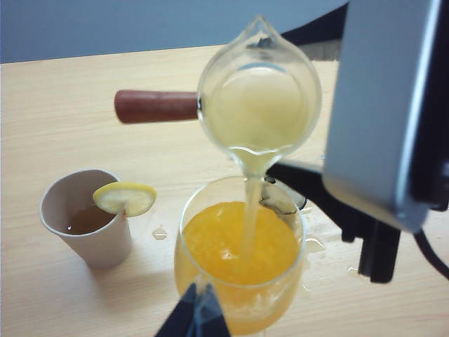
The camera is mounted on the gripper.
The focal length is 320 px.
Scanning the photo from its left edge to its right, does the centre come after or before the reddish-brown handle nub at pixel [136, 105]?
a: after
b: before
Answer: a: after
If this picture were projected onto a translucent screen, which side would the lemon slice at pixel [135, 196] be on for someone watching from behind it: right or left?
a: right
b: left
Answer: a: right
